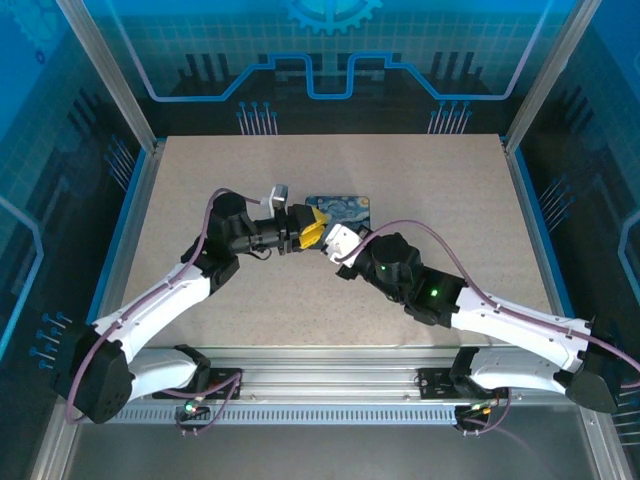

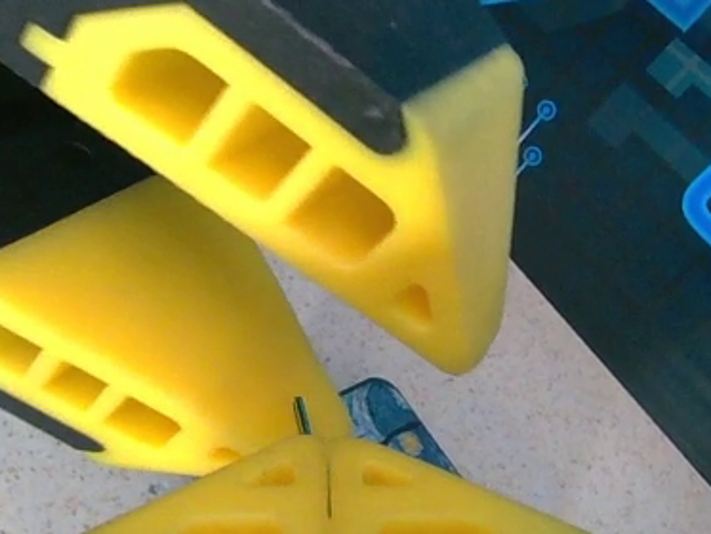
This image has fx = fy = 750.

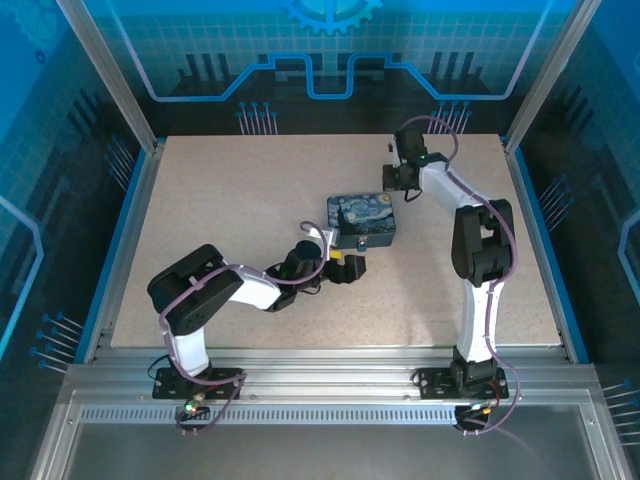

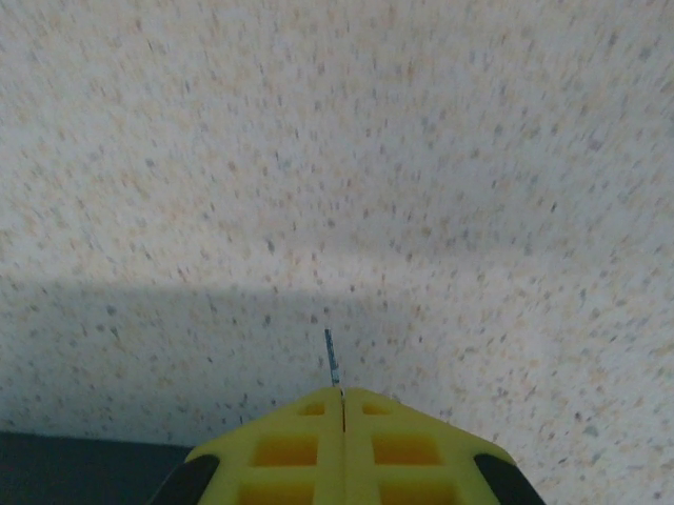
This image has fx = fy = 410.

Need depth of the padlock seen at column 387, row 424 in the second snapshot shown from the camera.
397 millimetres
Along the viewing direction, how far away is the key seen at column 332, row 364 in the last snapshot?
171 millimetres
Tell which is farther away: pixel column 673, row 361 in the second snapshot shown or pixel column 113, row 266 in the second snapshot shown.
Pixel column 673, row 361 in the second snapshot shown
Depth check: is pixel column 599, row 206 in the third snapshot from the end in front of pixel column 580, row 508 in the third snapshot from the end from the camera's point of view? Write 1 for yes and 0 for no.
0
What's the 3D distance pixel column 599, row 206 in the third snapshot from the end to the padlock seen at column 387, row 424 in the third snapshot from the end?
344 millimetres
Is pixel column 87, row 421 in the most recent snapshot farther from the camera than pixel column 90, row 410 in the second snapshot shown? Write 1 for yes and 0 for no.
1
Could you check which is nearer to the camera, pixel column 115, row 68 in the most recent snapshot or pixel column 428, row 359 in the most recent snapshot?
Pixel column 428, row 359 in the most recent snapshot
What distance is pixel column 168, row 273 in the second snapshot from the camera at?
121 millimetres
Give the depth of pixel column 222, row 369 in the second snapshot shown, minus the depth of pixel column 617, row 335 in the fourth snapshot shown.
-48 millimetres
